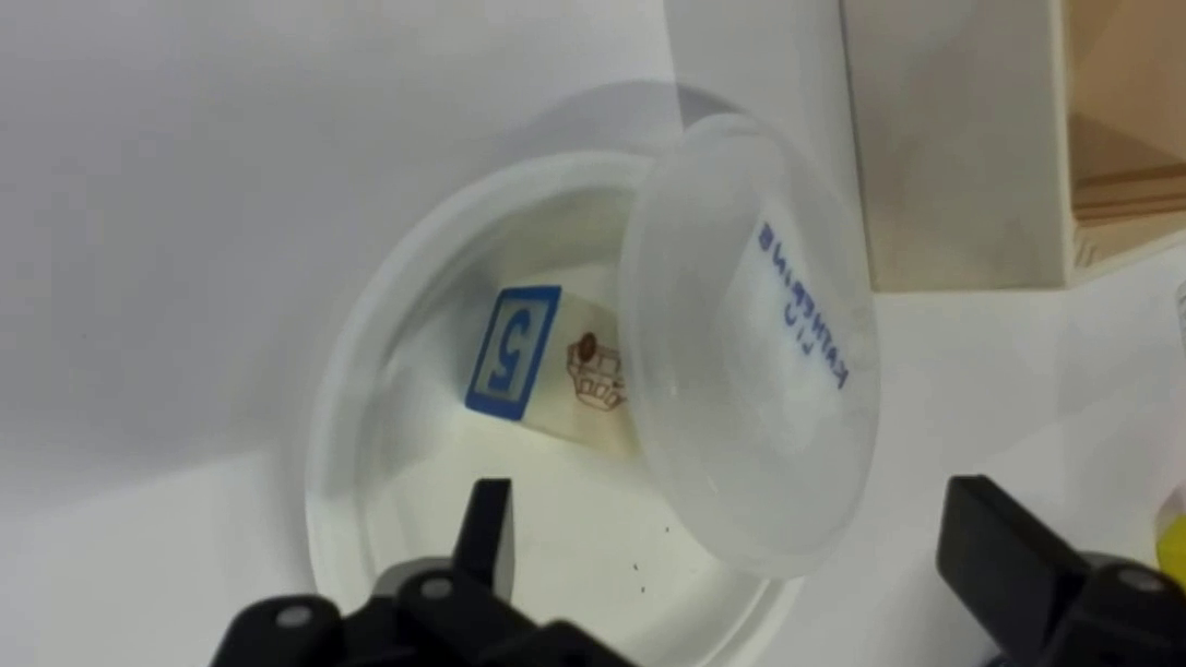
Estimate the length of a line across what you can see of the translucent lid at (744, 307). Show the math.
Physical size ≈ 12.1 cm
Opposite edges: (727, 115), (769, 576)
Size in pixels = √((769 − 727)² + (576 − 115)²) = 463 px
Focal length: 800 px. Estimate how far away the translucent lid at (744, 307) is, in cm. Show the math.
Distance from the camera = focal length × physical size / size in pixels = 800 × 12.1 / 463 = 20.9 cm
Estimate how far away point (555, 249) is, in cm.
18.8
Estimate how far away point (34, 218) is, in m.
0.140
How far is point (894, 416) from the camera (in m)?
0.271
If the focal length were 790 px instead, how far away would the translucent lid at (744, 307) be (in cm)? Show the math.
Distance from the camera = focal length × physical size / size in pixels = 790 × 12.1 / 463 = 20.6 cm
